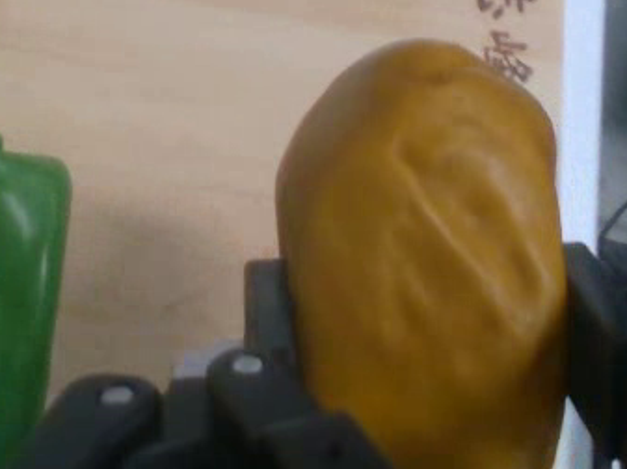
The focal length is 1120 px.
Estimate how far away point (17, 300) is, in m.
0.255
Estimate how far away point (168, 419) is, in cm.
14.0
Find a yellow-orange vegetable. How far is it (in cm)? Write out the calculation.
Pixel: (413, 183)
Opposite edges: (290, 278), (561, 256)
Apparent size = √((561 − 290)² + (278 − 256)²) = 272 px
True size ≈ 4.0 cm
Depth = focal length × true size ÷ apparent size = 1120 × 4.0 ÷ 272 = 16.5 cm
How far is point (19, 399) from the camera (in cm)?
25.3
